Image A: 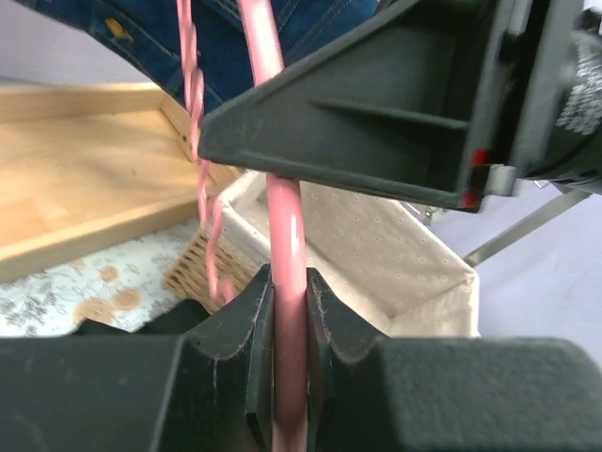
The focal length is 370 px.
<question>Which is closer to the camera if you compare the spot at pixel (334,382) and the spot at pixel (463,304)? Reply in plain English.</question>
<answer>It's the spot at pixel (334,382).</answer>
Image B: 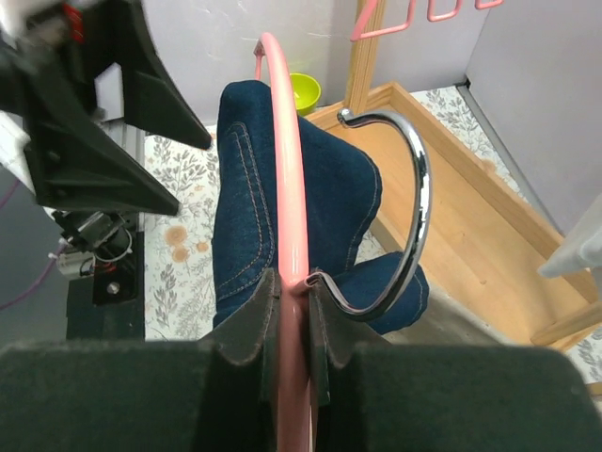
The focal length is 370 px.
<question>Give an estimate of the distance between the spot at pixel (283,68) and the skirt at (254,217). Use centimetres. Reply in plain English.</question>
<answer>Straight line: 9.0 cm.</answer>
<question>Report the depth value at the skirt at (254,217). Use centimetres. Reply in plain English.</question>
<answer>23.4 cm from the camera.</answer>
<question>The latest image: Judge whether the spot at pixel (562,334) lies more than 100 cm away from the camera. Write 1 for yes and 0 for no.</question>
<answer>0</answer>
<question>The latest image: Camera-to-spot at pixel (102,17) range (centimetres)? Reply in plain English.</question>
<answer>Estimated at 23.9 cm.</answer>
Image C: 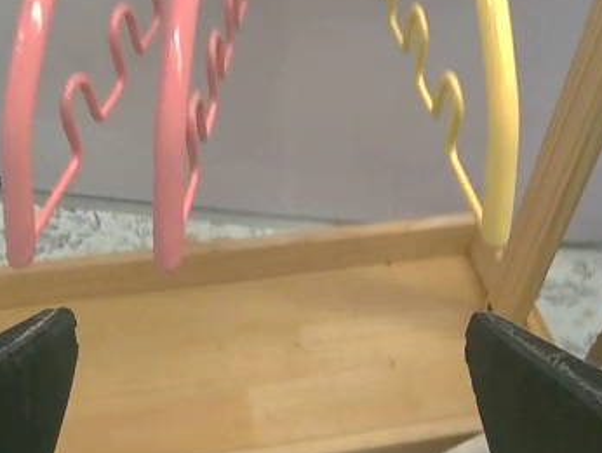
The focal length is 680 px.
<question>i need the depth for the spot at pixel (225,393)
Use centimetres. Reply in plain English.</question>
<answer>About 60.8 cm from the camera.</answer>
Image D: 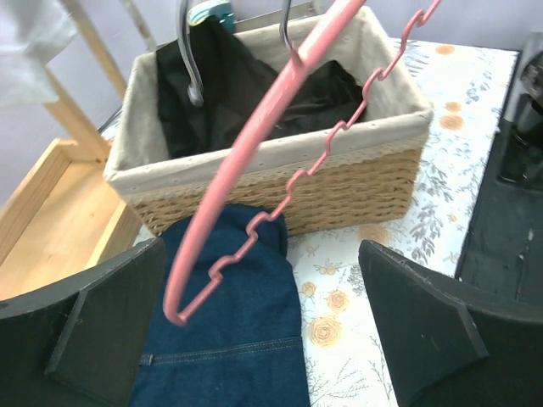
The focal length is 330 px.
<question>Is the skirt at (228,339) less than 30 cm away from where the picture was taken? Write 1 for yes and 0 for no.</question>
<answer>0</answer>
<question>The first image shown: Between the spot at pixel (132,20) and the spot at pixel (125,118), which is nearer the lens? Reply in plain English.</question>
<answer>That would be the spot at pixel (132,20).</answer>
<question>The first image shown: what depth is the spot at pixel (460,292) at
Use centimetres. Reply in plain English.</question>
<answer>Depth: 54.9 cm.</answer>
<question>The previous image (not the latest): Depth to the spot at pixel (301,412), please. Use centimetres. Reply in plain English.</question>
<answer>That's 59.8 cm.</answer>
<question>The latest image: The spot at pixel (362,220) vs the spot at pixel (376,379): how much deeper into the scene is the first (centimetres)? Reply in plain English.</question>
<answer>Just about 10.4 cm.</answer>
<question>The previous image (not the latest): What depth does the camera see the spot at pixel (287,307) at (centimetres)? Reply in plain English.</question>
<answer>Depth: 67.7 cm.</answer>
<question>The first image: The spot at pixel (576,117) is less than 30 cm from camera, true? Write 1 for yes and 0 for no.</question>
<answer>1</answer>
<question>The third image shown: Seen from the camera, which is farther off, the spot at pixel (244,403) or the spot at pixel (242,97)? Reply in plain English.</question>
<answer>The spot at pixel (242,97) is more distant.</answer>
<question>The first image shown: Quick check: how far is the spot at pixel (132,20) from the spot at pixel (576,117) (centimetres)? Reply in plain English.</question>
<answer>roughly 39.0 cm</answer>
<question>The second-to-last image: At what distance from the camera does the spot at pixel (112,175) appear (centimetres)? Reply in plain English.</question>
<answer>Estimated at 78.5 cm.</answer>
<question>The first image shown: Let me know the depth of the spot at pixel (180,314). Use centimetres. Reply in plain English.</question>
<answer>Roughly 43.1 cm.</answer>
